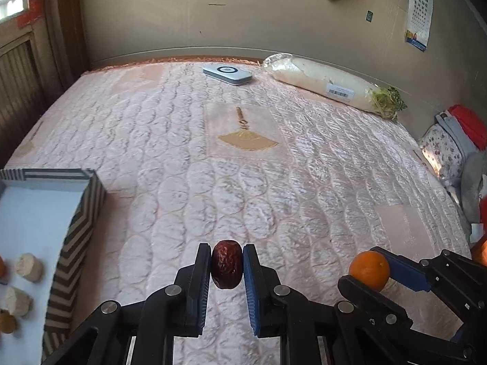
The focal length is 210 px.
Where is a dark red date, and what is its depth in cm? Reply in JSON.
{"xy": [226, 268], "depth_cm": 11.3}
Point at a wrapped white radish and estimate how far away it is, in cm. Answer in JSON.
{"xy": [324, 83], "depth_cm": 33.7}
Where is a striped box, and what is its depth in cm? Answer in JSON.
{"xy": [72, 237], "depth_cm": 13.6}
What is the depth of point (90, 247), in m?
0.163
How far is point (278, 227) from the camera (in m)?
0.192
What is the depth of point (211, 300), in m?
0.150
